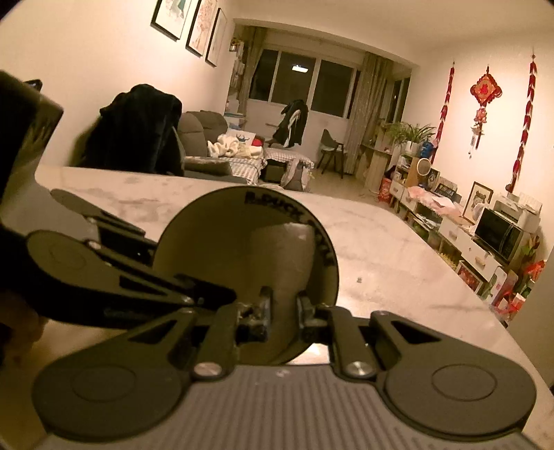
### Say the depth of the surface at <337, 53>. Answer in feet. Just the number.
12.2

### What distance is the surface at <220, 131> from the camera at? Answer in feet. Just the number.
8.2

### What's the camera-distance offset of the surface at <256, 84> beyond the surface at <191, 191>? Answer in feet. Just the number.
11.6

